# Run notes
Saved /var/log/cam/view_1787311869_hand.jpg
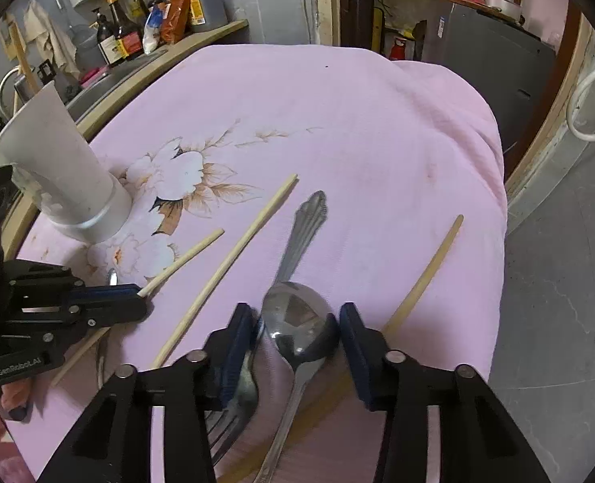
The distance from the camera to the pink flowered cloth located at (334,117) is 0.194 meters.
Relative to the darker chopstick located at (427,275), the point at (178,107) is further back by 0.108 meters.
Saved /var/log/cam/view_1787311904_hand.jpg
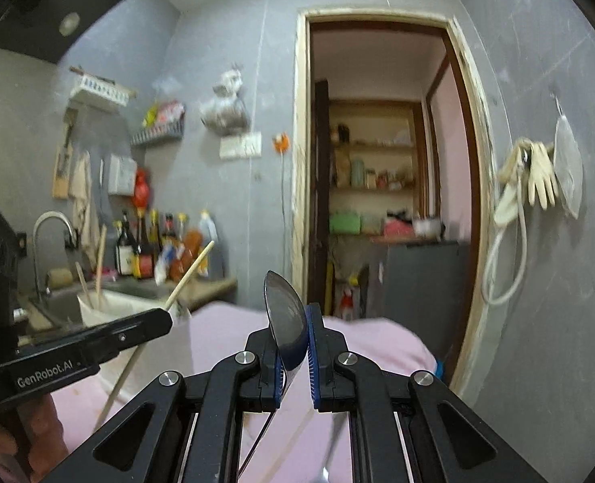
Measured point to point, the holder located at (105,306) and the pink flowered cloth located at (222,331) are 0.244 meters apart.
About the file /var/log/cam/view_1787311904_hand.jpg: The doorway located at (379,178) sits 2.012 meters from the camera.
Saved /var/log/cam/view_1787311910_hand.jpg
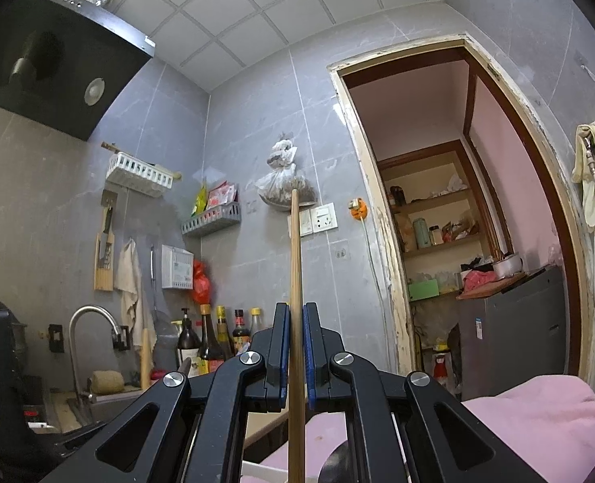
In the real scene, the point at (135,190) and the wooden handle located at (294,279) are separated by 0.903 meters, point to point.
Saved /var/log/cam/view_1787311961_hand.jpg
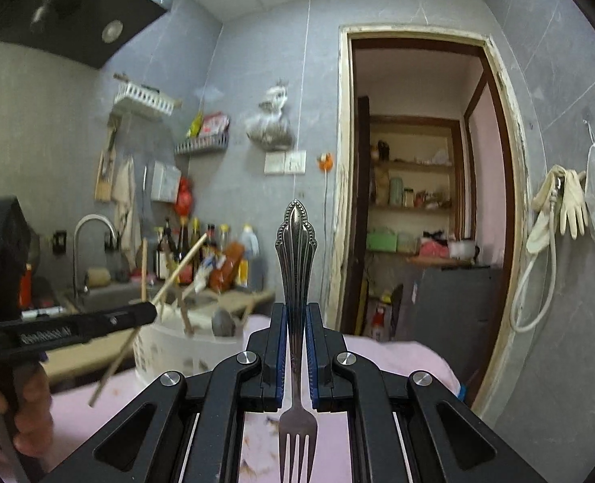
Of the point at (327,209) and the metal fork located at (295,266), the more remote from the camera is the point at (327,209).
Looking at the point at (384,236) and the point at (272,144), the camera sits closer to the point at (272,144).
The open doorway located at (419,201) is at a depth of 1.920 meters.
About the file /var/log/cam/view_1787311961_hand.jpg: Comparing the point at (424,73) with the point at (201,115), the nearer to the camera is the point at (201,115).
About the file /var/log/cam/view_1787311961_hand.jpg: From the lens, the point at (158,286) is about 0.833 meters away.
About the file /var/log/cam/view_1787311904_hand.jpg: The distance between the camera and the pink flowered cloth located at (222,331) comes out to 0.453 meters.
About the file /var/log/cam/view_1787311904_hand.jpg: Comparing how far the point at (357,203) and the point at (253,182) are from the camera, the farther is the point at (357,203).
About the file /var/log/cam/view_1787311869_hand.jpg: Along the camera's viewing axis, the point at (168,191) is 0.173 meters out.
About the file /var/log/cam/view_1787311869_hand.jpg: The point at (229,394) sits 0.069 meters from the camera.
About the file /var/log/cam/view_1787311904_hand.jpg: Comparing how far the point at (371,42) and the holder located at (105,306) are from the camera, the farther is the point at (371,42).
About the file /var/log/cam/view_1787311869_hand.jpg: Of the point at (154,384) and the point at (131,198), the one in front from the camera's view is the point at (154,384).
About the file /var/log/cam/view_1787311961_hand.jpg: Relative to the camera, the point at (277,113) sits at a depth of 0.869 meters.
